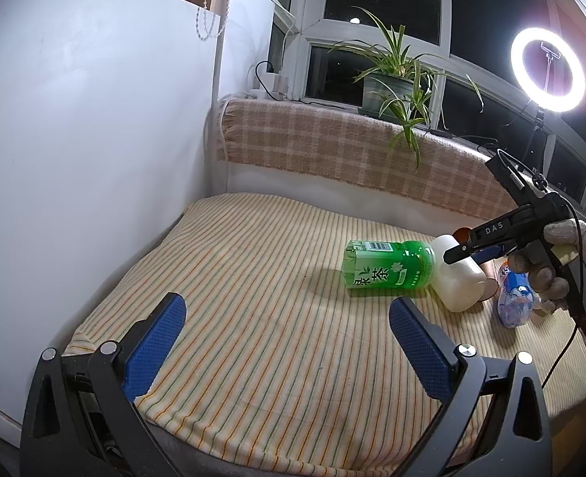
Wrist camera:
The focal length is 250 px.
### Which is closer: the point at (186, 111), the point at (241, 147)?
point at (186, 111)

